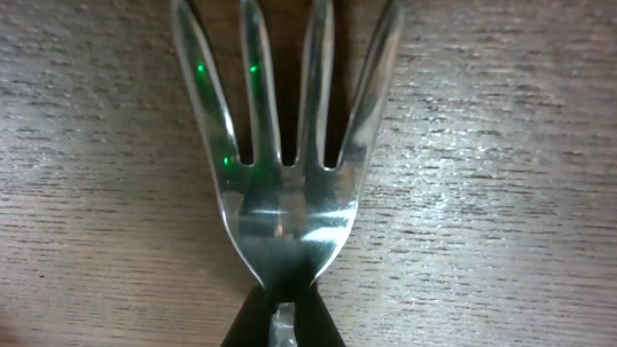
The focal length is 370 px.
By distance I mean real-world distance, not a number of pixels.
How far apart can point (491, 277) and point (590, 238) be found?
0.068 feet

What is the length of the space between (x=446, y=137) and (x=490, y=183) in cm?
1.4

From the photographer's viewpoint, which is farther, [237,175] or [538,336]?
[538,336]

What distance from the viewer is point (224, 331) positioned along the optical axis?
111 millimetres

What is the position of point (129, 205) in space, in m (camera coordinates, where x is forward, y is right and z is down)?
(0.076, -0.038, 0.007)

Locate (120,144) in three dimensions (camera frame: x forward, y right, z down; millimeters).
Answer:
(65, -34, -5)

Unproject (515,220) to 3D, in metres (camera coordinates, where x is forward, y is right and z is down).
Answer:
(0.076, 0.040, 0.009)

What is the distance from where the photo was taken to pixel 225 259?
0.087 metres

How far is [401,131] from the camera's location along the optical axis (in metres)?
0.062

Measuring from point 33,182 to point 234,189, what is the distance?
0.140ft

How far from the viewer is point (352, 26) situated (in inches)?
2.00

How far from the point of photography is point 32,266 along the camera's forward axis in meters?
0.092

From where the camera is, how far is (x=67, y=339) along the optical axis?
12.0 cm

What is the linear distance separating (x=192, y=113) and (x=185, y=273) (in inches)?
1.89

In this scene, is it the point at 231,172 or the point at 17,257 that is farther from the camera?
the point at 17,257

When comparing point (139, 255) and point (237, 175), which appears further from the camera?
point (139, 255)

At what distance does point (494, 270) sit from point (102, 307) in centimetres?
10.5

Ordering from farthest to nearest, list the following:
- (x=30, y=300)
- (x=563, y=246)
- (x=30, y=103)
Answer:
(x=30, y=300) → (x=563, y=246) → (x=30, y=103)

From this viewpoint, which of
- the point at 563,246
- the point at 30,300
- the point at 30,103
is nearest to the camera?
the point at 30,103

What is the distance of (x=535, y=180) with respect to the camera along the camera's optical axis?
0.225 feet

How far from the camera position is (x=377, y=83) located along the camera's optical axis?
0.056 meters

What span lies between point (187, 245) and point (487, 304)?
0.075m

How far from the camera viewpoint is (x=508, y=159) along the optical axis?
0.215 feet
